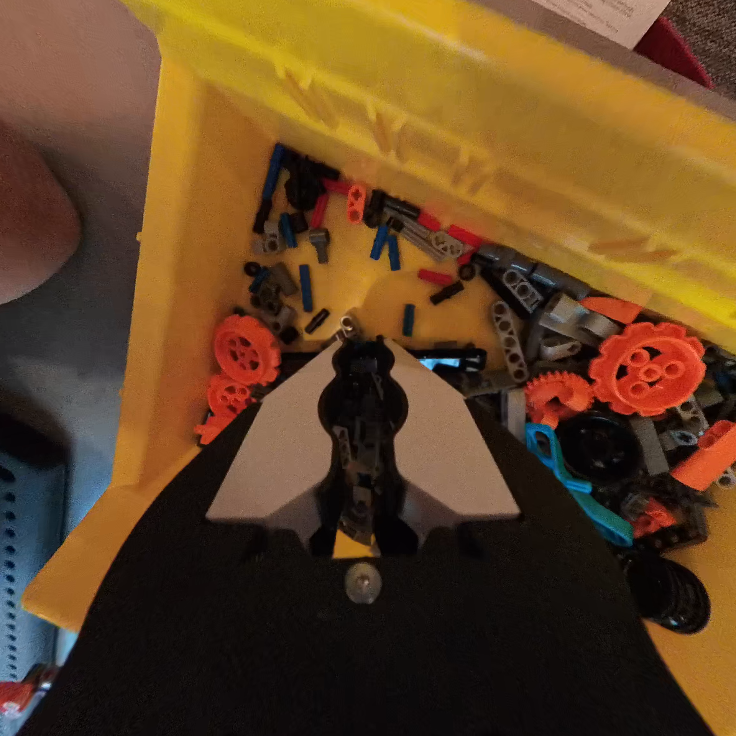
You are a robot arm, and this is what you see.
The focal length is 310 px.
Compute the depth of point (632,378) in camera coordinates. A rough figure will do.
roughly 13 cm
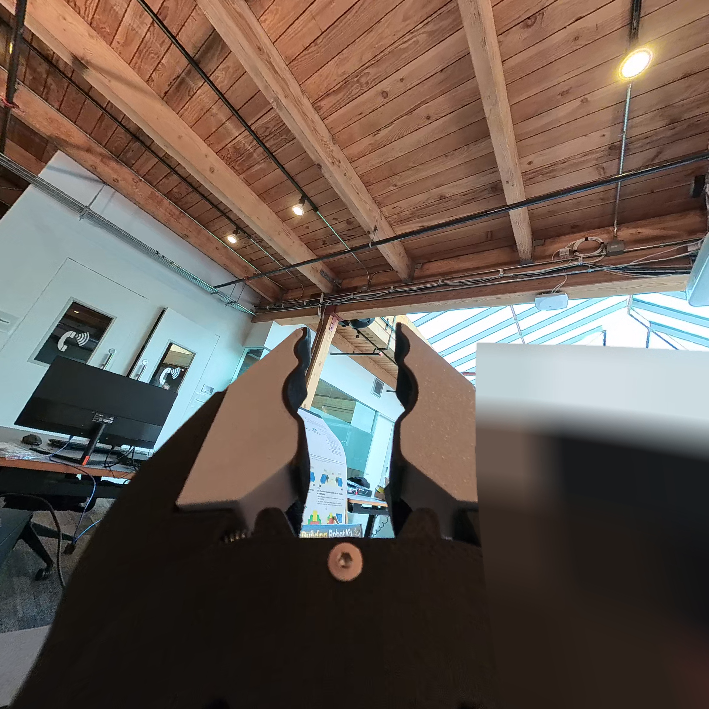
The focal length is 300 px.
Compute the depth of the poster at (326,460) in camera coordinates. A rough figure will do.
roughly 87 cm
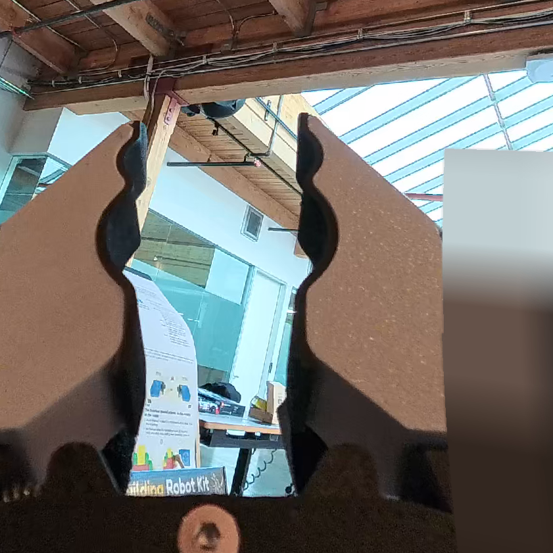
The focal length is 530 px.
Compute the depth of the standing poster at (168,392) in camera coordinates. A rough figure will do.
roughly 90 cm
